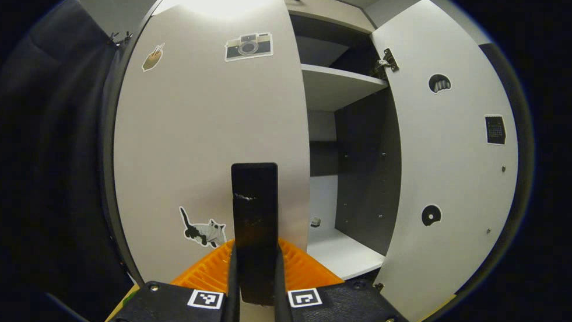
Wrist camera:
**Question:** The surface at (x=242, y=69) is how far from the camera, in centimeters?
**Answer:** 15.2 centimeters

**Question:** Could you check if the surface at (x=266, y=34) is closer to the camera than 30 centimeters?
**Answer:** yes

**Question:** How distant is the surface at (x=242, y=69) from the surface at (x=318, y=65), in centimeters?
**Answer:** 50.3 centimeters

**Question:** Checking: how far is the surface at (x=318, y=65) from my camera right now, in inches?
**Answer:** 21.6 inches

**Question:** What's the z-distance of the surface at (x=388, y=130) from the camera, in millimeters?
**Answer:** 355 millimeters

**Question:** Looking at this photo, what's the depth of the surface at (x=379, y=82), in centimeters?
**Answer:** 33.1 centimeters

